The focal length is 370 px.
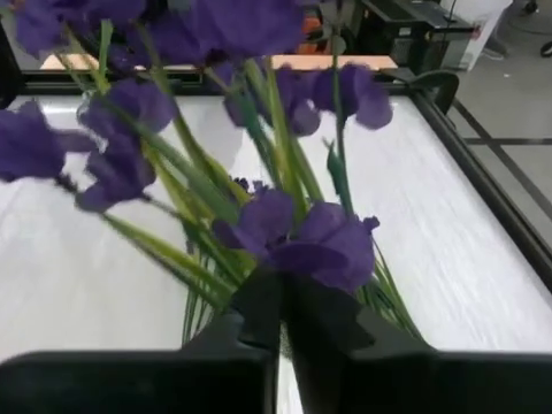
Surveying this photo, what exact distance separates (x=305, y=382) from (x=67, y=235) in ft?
1.366

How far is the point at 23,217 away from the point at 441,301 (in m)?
0.487

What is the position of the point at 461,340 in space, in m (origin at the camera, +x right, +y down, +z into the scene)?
(0.178, 0.129, 0.368)

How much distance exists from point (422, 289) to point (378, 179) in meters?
0.179

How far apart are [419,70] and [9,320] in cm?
232.2

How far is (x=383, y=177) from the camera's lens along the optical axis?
538mm

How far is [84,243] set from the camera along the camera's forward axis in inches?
16.02

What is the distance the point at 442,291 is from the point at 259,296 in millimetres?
383

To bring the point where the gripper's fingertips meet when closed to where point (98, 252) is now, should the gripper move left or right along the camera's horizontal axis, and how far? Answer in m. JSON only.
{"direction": "left", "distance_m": 0.201}

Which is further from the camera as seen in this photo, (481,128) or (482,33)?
(482,33)

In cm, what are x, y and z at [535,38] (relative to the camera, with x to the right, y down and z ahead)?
(234.5, -153.1, 353.2)

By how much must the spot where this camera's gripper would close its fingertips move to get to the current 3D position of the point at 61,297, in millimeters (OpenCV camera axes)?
(-219, 72, 247)

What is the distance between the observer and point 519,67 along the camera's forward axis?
3.053m

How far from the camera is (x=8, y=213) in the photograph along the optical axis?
16.86 inches

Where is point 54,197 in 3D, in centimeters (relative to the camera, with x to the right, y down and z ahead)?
(-28.5, -1.3, 45.4)

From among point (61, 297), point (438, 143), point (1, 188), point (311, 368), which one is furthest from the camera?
point (438, 143)

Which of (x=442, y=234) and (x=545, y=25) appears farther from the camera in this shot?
(x=545, y=25)

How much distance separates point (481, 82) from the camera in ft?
9.226

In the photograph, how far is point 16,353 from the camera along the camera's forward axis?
31.3 centimetres

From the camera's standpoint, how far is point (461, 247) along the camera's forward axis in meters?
0.455

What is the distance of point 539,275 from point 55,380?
1.683 ft

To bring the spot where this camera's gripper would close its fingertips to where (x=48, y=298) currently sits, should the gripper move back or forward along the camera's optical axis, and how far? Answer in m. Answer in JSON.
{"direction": "forward", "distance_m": 0.245}

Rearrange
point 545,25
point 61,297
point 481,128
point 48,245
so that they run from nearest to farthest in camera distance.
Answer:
point 61,297 < point 48,245 < point 481,128 < point 545,25

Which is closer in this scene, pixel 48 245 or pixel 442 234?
pixel 48 245

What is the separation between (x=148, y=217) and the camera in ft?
1.458

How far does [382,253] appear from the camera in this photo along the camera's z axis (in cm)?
43.6

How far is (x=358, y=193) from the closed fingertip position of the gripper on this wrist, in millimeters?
415
